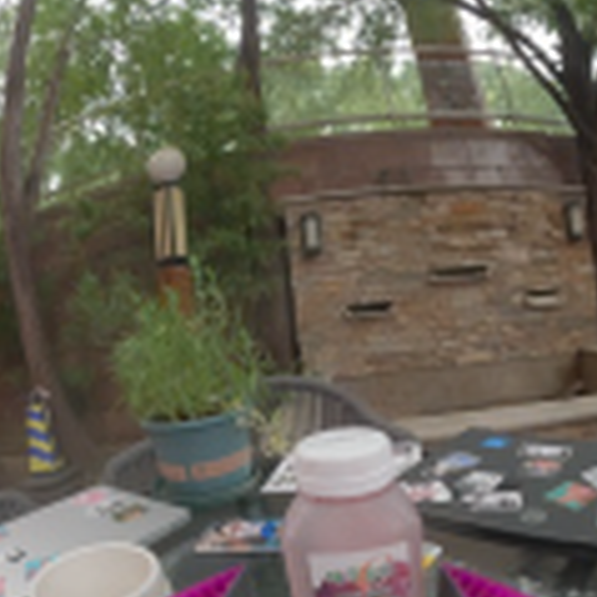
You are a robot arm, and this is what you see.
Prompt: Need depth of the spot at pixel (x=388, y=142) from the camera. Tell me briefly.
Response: Estimated at 3.189 metres.

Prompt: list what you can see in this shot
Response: A pink bottle with a white lid, a cup, sticker-covered laptops, a potted plant, a chair, a striped cone, trees and a stone wall with lamps.

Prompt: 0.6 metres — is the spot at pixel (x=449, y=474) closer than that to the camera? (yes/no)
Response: Yes.

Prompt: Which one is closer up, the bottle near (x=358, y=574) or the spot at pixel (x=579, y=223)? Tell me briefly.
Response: That would be the bottle near (x=358, y=574).

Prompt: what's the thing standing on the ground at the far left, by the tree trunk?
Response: It's a blue and yellow striped traffic cone.

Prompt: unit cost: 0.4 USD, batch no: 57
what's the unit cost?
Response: 0.4 USD

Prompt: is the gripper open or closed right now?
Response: Open

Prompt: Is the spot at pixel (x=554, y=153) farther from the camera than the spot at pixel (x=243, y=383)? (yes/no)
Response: Yes.

